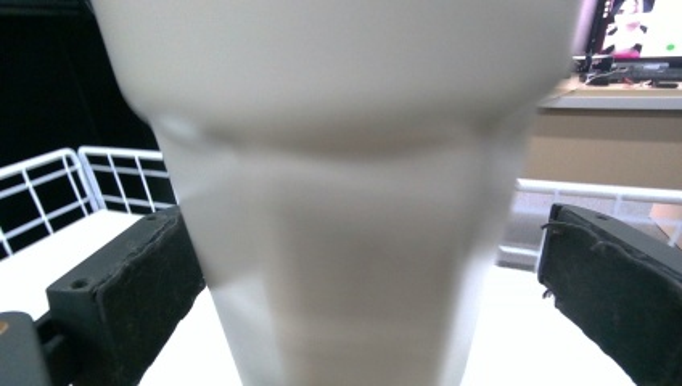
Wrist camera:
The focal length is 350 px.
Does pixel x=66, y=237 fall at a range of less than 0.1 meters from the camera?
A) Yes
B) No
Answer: B
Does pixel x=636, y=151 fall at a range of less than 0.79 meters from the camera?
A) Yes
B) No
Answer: B
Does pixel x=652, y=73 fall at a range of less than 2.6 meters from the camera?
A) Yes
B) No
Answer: A
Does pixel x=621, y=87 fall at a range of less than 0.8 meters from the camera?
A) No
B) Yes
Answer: A
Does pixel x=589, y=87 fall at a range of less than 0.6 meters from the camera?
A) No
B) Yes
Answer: A
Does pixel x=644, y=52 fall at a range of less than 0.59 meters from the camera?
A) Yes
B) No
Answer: B
